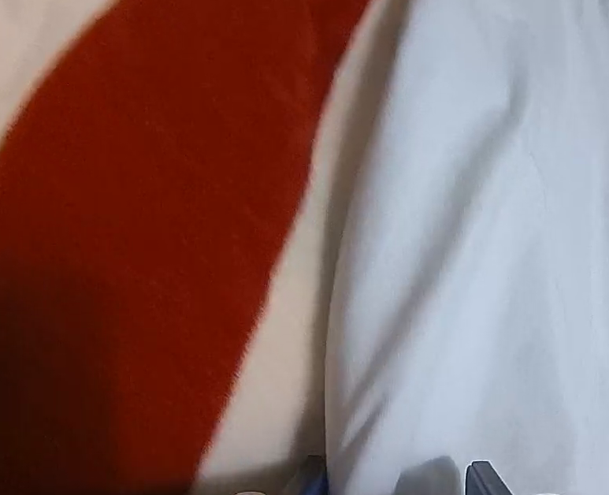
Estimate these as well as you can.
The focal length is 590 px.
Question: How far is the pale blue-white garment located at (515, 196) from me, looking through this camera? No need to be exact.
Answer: 7 inches

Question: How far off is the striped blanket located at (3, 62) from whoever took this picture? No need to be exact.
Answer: 5 inches

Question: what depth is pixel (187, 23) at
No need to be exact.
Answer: 6 inches

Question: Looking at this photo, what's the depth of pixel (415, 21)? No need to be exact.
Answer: 8 inches

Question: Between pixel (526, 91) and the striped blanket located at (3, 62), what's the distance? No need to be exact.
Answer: 8 inches

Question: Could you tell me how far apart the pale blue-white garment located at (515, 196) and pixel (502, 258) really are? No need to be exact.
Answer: 1 inch

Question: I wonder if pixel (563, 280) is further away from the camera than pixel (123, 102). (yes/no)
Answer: yes

